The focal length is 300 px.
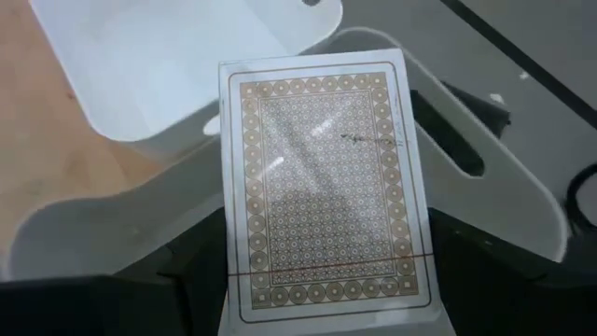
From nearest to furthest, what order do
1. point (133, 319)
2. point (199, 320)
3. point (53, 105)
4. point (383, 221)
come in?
point (133, 319)
point (199, 320)
point (383, 221)
point (53, 105)

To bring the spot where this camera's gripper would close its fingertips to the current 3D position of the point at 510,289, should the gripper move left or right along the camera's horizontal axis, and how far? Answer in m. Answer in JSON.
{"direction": "right", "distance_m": 0.035}

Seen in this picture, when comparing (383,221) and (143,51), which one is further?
(143,51)

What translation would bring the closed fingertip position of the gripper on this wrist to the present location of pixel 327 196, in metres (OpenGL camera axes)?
(-0.002, 0.010, 0.012)

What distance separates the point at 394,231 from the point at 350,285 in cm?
2.1

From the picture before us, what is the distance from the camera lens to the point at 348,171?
0.099m

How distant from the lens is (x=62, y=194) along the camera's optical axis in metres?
0.190

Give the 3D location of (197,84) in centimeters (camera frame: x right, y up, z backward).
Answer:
(-7.2, 6.0, -21.0)

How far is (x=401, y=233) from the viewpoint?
0.095 metres

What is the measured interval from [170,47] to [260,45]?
0.218ft

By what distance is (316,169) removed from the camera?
99 mm

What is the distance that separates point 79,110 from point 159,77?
0.061 m

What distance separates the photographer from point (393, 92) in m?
0.104

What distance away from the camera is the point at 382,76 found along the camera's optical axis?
0.344 feet

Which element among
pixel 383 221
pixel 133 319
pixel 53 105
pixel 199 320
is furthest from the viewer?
pixel 53 105

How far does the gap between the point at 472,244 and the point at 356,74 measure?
2.52 inches

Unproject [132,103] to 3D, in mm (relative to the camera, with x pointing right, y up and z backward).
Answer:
(-114, 46, -204)

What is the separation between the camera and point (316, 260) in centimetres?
9.3

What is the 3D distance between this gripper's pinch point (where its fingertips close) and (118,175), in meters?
0.154

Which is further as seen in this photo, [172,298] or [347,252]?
[347,252]

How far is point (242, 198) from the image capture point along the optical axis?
96 mm

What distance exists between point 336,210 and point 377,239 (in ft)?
0.051

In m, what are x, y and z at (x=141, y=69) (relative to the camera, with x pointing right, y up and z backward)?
(-0.113, 0.072, -0.213)

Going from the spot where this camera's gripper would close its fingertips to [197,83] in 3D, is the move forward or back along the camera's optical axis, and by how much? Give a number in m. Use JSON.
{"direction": "forward", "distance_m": 0.101}

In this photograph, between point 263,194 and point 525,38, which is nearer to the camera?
point 263,194

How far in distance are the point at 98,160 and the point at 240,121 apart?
150 mm

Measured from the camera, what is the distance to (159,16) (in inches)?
8.97
